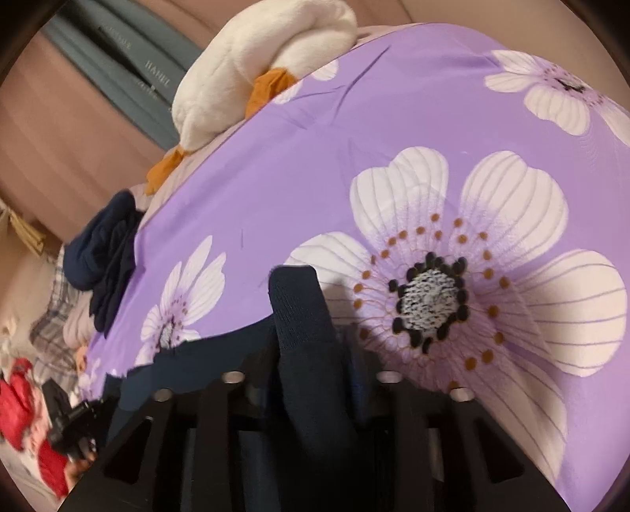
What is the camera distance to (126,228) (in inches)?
17.94

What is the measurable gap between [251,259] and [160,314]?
196 mm

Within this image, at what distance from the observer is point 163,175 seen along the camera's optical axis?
633mm

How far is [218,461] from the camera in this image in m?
0.039

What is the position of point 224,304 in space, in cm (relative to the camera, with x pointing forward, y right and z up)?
(21.5, -8.6, -4.5)

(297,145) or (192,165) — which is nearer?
(297,145)

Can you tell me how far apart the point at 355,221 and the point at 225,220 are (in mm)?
204

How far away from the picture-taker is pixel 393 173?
0.596 ft

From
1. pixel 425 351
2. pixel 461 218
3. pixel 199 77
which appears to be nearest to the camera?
pixel 425 351

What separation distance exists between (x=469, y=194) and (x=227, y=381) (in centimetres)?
16.6

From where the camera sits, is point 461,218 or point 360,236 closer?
point 461,218

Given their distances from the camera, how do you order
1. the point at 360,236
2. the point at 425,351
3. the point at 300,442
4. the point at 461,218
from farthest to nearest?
the point at 360,236, the point at 461,218, the point at 425,351, the point at 300,442

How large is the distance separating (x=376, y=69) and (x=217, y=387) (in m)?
0.397

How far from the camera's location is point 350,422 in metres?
0.073

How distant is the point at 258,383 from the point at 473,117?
0.258 m

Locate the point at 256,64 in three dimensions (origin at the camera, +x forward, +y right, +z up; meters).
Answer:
(0.332, -0.105, 0.351)

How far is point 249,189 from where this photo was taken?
31.7 cm

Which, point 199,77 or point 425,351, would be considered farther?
point 199,77

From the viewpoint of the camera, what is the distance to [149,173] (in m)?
0.653

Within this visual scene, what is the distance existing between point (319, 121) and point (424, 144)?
18.6cm

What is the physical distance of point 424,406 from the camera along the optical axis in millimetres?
62

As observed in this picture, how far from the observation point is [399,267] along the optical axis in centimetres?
13.5

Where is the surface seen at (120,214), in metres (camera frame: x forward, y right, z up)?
(0.457, -0.483, 0.110)
